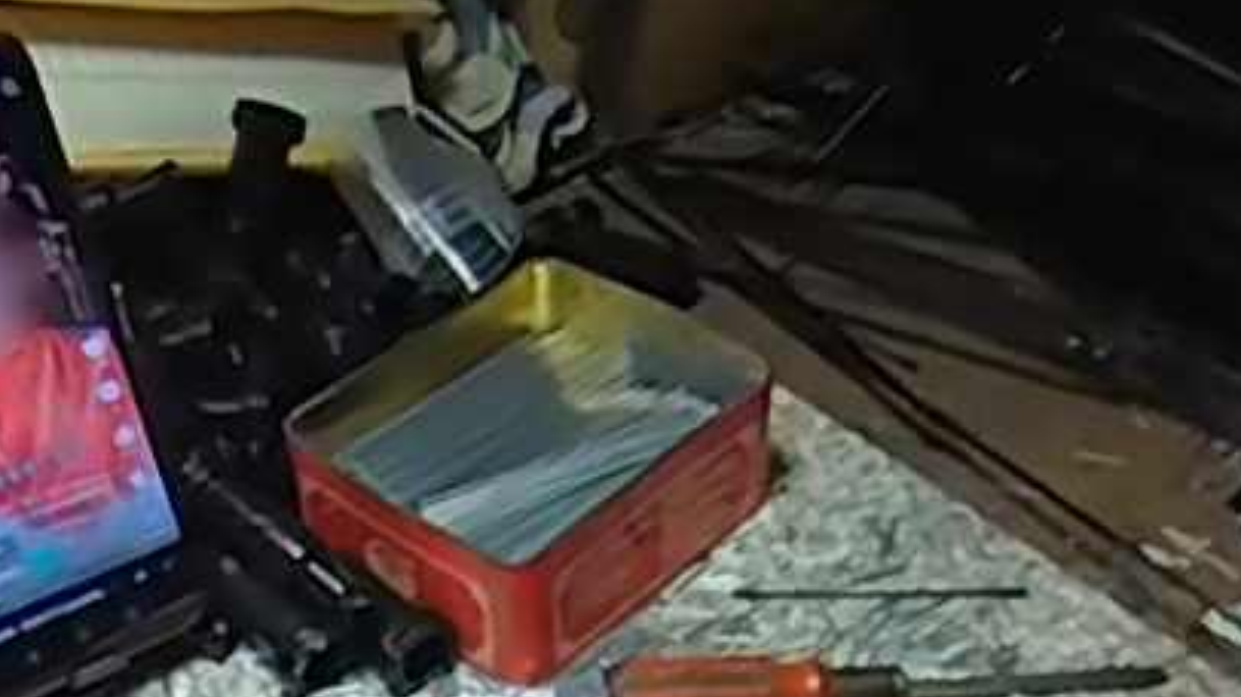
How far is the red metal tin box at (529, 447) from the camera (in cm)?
54.5
